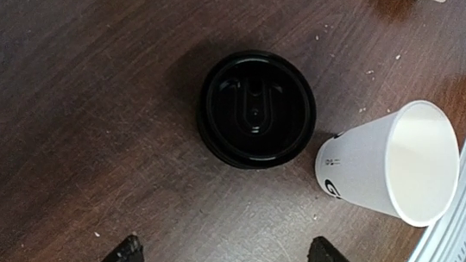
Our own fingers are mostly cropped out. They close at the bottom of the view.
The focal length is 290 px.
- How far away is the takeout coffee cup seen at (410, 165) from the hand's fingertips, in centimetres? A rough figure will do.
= 18
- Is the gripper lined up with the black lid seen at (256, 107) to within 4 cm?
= Yes.
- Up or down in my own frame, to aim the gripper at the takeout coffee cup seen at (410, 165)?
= down
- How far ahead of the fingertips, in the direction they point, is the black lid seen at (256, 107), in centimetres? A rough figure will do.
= 14
